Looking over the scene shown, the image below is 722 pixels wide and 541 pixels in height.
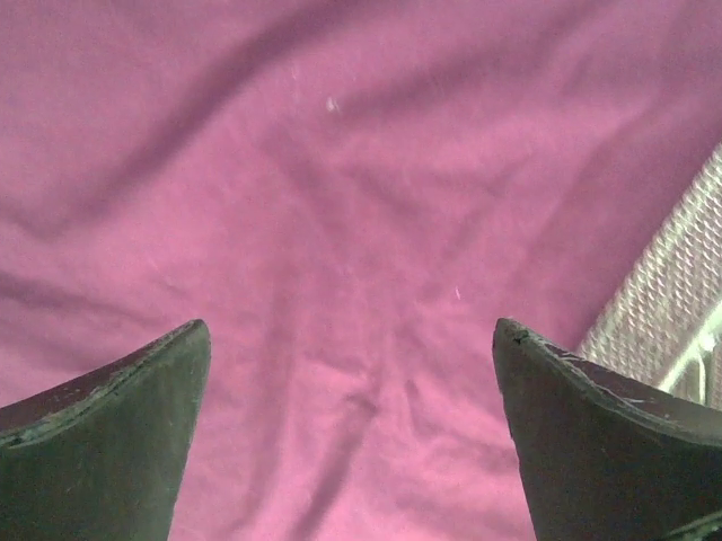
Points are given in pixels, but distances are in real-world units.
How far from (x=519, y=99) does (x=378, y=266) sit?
4.39 inches

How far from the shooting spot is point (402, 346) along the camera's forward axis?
0.921 feet

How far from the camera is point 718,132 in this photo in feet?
0.93

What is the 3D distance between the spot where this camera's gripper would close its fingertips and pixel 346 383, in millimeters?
140

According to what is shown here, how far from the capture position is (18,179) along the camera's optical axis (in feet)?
0.67

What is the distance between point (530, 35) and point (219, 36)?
148 millimetres

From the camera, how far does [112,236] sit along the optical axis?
0.22m

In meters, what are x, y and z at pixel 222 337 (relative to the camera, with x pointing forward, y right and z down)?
(0.252, -0.072, 0.035)

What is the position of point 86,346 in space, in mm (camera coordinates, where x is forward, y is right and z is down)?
(236, -136, 38)

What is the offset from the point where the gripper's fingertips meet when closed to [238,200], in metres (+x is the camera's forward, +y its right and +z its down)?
(0.081, -0.055, -0.052)

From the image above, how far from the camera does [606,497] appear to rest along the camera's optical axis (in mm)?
83

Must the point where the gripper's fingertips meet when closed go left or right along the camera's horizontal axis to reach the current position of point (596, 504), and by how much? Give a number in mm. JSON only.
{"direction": "right", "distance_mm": 46}

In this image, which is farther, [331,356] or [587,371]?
[331,356]

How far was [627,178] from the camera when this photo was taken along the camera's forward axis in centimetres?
27.9

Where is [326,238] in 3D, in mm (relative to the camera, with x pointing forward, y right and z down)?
(247, -18, -16)

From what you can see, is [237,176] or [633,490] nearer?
[633,490]

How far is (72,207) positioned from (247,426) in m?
0.15

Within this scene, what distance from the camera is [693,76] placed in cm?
26.7

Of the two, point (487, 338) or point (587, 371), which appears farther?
point (487, 338)

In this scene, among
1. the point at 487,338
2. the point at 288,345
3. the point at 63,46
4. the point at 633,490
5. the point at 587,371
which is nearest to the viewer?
the point at 633,490

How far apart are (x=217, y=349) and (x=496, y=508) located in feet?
0.78

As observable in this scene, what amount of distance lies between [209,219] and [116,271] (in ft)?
0.16

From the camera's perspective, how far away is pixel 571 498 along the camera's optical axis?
96 mm

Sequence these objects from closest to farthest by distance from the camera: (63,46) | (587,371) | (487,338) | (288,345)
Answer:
(587,371) → (63,46) → (288,345) → (487,338)

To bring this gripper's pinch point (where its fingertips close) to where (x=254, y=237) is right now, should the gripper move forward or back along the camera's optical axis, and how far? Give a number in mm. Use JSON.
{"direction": "forward", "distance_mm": 89}

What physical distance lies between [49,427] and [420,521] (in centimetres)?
31.6

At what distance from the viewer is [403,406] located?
0.30 m
